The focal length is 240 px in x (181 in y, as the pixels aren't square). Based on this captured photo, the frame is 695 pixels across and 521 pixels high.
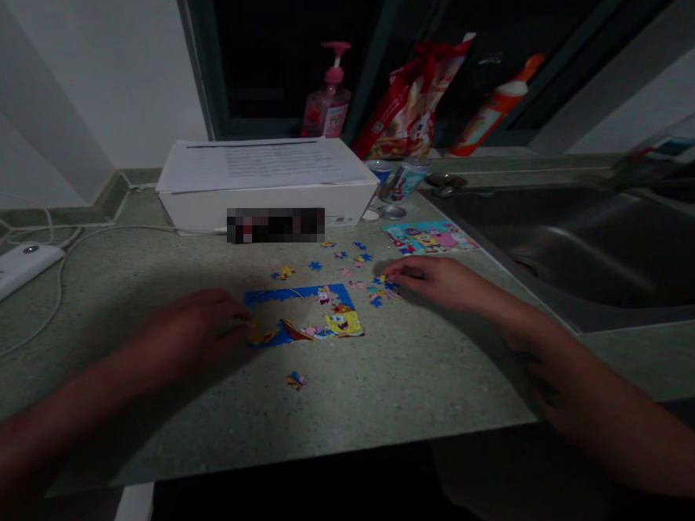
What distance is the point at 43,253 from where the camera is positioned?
0.850 feet

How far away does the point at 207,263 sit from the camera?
1.161ft

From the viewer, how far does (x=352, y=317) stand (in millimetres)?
355

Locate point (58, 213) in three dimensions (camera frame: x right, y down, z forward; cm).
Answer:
(-49.1, -10.8, 29.2)

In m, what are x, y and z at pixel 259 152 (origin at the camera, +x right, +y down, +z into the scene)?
(-0.158, -0.263, 0.413)

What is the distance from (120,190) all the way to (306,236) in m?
0.435

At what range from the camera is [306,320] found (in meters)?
0.330

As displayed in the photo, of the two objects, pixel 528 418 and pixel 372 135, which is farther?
pixel 372 135

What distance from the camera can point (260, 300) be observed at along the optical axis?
33.5cm

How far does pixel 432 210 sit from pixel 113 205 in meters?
0.673

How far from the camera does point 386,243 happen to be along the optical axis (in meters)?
0.485

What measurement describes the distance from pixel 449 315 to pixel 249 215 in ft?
1.180

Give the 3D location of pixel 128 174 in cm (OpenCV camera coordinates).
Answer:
(-48.7, -26.0, 42.6)

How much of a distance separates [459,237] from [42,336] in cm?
69.1

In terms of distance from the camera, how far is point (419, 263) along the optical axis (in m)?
0.372

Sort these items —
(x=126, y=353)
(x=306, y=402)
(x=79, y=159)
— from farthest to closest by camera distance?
1. (x=79, y=159)
2. (x=306, y=402)
3. (x=126, y=353)

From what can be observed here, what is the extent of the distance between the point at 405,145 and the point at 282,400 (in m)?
0.660

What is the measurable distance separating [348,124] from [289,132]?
16.7 cm

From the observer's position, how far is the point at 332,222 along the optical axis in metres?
0.470

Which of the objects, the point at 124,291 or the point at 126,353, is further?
the point at 124,291

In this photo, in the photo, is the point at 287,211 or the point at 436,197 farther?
the point at 436,197

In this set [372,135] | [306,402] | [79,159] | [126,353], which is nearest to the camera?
[126,353]

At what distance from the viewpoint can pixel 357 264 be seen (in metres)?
0.430
